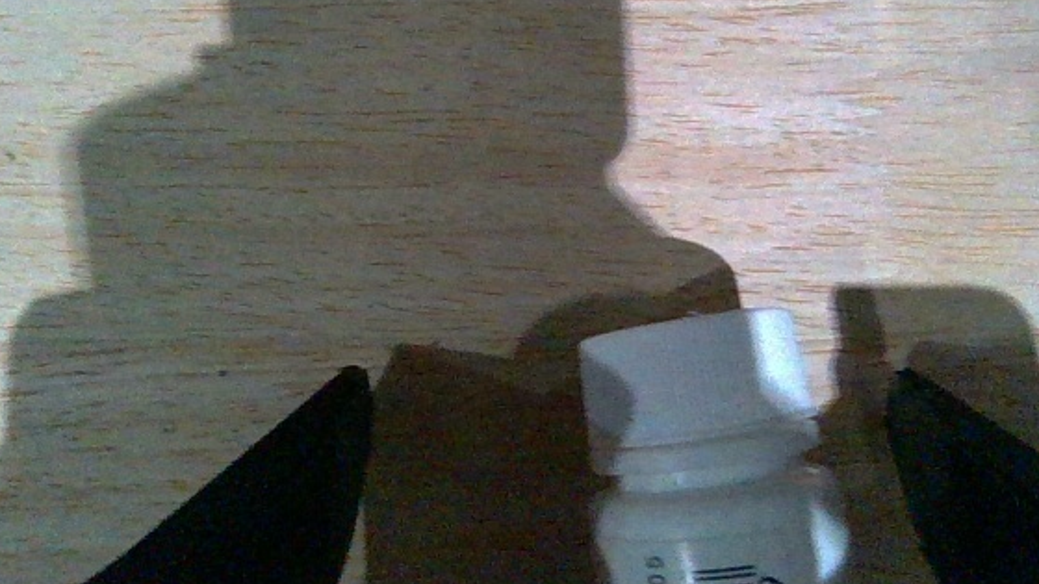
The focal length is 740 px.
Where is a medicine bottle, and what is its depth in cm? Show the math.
Location: (715, 531)
Edges: (596, 520), (837, 489)
Size in pixels = √((837 − 596)² + (520 − 489)²) = 243 px
True size ≈ 2.9 cm
Distance from the camera = focal length × true size ÷ size in pixels = 740 × 2.9 ÷ 243 = 8.8 cm
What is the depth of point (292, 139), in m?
0.112
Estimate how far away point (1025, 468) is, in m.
0.081
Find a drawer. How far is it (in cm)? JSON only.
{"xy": [529, 69], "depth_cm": 11.5}
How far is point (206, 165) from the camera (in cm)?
11.1
